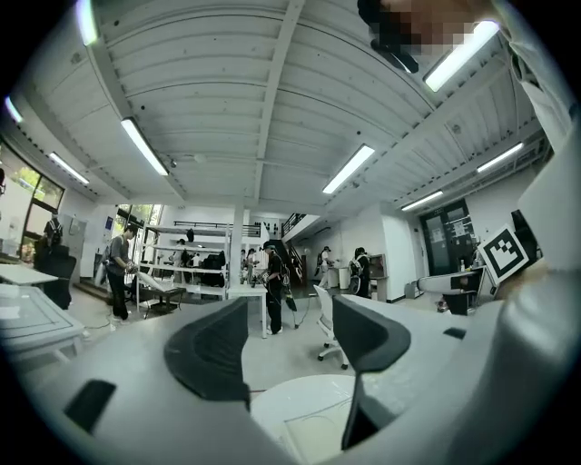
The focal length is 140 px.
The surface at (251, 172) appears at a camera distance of 254cm.
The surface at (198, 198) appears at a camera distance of 314cm.
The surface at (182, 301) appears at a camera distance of 247cm.
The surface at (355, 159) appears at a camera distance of 171cm.
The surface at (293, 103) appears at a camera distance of 129cm.
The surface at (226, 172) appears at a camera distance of 247cm.
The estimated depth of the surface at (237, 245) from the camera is 316cm.
